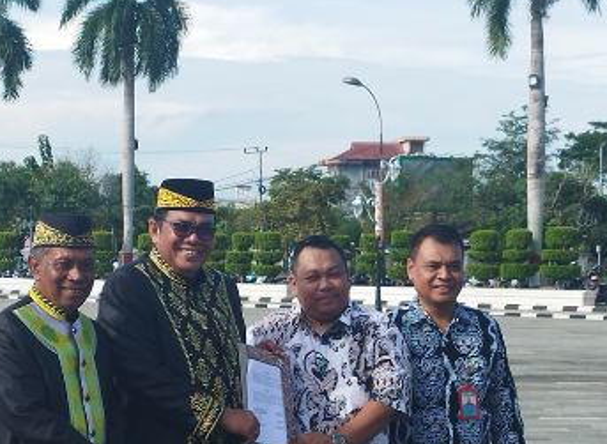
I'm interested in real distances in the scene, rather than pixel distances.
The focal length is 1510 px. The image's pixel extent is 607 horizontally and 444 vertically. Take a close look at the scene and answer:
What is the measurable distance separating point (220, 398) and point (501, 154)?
65238 millimetres

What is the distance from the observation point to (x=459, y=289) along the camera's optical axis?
467 cm

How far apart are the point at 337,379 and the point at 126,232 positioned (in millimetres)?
47845

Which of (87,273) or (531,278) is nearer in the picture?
(87,273)

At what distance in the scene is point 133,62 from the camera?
167ft

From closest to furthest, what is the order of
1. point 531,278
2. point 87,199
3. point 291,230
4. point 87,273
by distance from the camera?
1. point 87,273
2. point 531,278
3. point 291,230
4. point 87,199

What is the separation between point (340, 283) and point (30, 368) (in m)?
0.96

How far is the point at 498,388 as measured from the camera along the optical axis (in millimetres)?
4693

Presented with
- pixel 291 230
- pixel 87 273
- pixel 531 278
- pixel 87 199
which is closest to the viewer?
pixel 87 273

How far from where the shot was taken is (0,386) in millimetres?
3843

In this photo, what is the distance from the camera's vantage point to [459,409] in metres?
4.60

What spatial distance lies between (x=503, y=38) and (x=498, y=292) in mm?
7349

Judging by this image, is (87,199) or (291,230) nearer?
(291,230)

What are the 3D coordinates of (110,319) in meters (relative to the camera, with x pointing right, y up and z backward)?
(-0.53, -0.27, -4.14)

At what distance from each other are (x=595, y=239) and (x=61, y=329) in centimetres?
5596

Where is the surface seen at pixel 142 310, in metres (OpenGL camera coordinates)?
(-0.44, -0.24, -4.16)

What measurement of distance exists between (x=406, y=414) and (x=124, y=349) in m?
0.85

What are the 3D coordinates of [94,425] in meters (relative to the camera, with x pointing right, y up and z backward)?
(-0.55, -0.54, -3.97)

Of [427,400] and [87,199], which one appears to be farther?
[87,199]

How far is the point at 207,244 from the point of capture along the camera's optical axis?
427 cm

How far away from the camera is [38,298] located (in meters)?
4.01

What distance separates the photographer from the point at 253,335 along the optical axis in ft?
14.6

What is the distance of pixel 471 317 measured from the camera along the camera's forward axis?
184 inches
